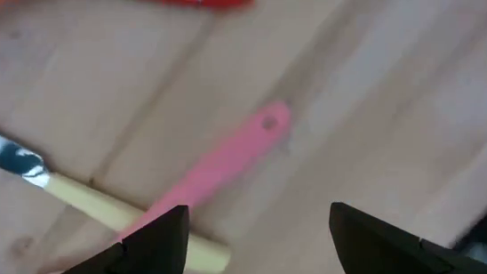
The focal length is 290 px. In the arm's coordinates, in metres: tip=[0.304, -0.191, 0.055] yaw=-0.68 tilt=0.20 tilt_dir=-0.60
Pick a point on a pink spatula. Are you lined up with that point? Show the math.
Pink spatula: pixel (220, 167)
Spot straight below the gripper: (228, 164)
Gap right in the picture ≈ -0.005 m
Gap up in the picture ≈ -0.002 m
Picture right, in the arm's axes = (cos(yaw), sin(yaw)) = (cos(-0.68), sin(-0.68)) = (0.778, -0.629)
Picture up, in the arm's axes = (-sin(yaw), cos(yaw)) = (0.629, 0.778)
Move = gap right × picture right + gap up × picture up = -0.005 × (0.778, -0.629) + (-0.002) × (0.629, 0.778) = (-0.005, 0.002) m
Goal = tip + move = (0.304, -0.191) + (-0.005, 0.002) = (0.299, -0.189) m
Distance to move = √((-0.005)² + 0.002²) = 0.005 m
Lined up (within 0.02 m)? 0.005 < 0.02, so yes
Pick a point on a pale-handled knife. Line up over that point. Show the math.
Pale-handled knife: pixel (78, 197)
Spot straight below the gripper: (228, 164)
Gap right in the picture ≈ -0.084 m
Gap up in the picture ≈ -0.015 m
Picture right, in the arm's axes = (cos(yaw), sin(yaw)) = (cos(-0.68), sin(-0.68)) = (0.778, -0.629)
Picture up, in the arm's axes = (-sin(yaw), cos(yaw)) = (0.629, 0.778)
Move = gap right × picture right + gap up × picture up = -0.084 × (0.778, -0.629) + (-0.015) × (0.629, 0.778) = (-0.075, 0.041) m
Goal = tip + move = (0.304, -0.191) + (-0.075, 0.041) = (0.229, -0.150) m
Distance to move = √((-0.075)² + 0.041²) = 0.085 m
Lined up before moving (within 0.02 m)? 0.085 ≥ 0.02, so no
